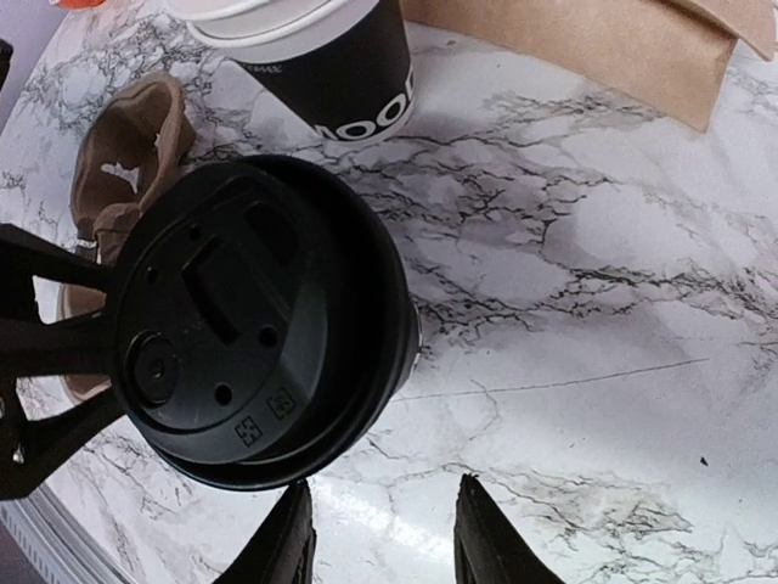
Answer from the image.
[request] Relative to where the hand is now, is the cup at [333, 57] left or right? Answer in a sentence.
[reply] To grasp the cup at [333, 57], the jaws have to slide left.
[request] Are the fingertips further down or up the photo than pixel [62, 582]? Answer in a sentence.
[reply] The fingertips are further up in the photo.
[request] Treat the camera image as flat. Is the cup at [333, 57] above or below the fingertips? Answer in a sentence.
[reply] The cup at [333, 57] appears above the fingertips in the camera image.
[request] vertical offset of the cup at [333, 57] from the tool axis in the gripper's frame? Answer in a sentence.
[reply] The TCP, moving up or down in the tool frame to center on the cup at [333, 57], needs to go 0.103 meters up.
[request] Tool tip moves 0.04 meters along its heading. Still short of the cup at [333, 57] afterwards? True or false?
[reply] True.
